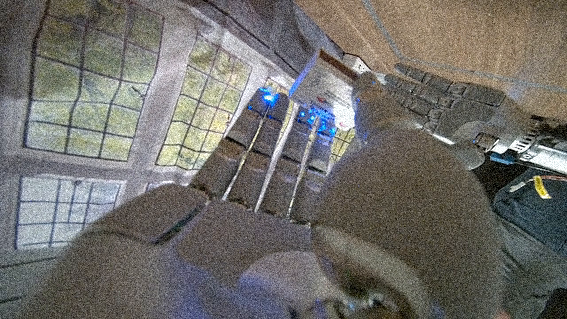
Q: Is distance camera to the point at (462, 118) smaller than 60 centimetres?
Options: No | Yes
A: Yes
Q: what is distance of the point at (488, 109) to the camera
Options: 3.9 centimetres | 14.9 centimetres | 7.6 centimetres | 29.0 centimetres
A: 29.0 centimetres
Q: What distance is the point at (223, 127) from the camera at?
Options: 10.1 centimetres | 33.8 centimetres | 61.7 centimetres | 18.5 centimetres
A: 61.7 centimetres
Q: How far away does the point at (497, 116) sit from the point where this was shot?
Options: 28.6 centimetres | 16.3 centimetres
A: 28.6 centimetres
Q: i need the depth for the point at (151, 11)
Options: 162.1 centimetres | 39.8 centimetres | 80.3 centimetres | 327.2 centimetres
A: 39.8 centimetres
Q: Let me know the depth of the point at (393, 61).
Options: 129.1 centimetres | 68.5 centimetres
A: 68.5 centimetres
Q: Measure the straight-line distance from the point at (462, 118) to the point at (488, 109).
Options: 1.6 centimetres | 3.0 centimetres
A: 3.0 centimetres
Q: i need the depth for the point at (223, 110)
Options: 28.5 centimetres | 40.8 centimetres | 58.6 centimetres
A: 58.6 centimetres
